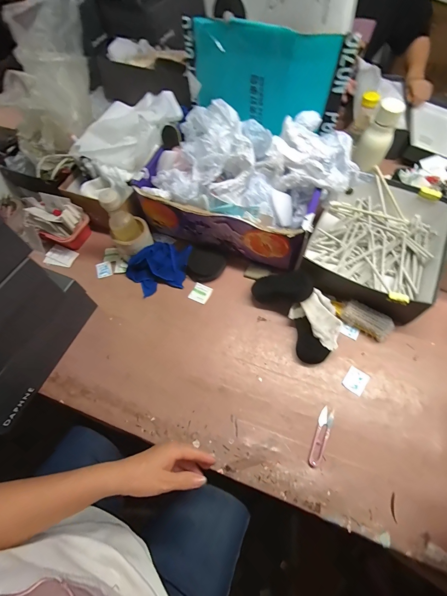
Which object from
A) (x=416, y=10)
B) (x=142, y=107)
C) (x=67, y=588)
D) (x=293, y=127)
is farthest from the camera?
(x=416, y=10)

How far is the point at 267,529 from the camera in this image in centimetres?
122.0

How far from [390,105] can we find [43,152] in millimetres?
838

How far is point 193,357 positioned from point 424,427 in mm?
449

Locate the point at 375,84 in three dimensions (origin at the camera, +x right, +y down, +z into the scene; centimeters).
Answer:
(42.5, -59.8, 77.8)

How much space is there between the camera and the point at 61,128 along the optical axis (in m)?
0.664

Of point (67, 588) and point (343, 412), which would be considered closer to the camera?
point (67, 588)

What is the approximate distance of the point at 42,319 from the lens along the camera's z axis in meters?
0.506

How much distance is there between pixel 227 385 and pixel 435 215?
0.633 meters

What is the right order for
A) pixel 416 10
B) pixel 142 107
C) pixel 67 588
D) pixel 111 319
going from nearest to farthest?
1. pixel 67 588
2. pixel 111 319
3. pixel 142 107
4. pixel 416 10

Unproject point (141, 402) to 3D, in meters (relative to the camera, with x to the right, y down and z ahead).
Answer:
(-0.161, 0.204, 0.543)

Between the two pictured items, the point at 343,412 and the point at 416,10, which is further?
the point at 416,10

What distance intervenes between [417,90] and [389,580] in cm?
157.3

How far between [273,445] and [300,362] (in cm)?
16.6

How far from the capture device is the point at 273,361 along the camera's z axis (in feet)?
1.870

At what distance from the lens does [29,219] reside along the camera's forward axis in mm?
690

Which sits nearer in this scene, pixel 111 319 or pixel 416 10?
pixel 111 319

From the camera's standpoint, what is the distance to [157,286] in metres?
0.666

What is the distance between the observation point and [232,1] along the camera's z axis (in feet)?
1.740

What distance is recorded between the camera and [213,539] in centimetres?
45.4

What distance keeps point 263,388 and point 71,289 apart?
16.85 inches

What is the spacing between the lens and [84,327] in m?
0.623

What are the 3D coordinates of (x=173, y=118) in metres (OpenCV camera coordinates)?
(-0.125, -0.446, 0.692)
